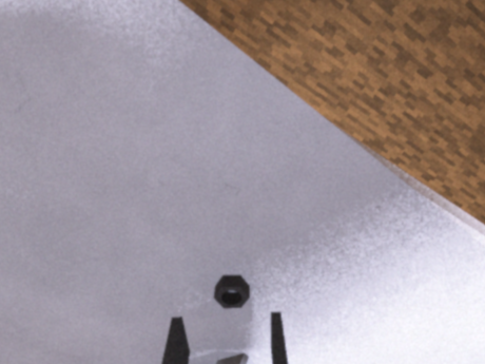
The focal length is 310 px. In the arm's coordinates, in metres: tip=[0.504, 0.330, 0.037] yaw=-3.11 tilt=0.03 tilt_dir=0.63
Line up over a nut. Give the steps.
Nut: at (232, 297)
Going straight down, the gripper lands at: (230, 296)
Error right in the image: about 0.001 m
Error up in the image: about 0.003 m
Image right, in the arm's axes = (cos(yaw), sin(yaw)) = (cos(-3.11), sin(-3.11)) = (-1.000, -0.032)
Image up, in the arm's axes = (-sin(yaw), cos(yaw)) = (0.032, -1.000)
Move = error right * image right + error up * image up = 0.001 * (-1.000, -0.032) + 0.003 * (0.032, -1.000) = (-0.001, -0.003) m
Target = tip + move = (0.504, 0.330) + (-0.001, -0.003) = (0.503, 0.327) m
Length of the move = sqrt((-0.001)^2 + (-0.003)^2) = 0.003 m
Lined up before moving (within 0.02 m)? 0.003 < 0.02, so yes
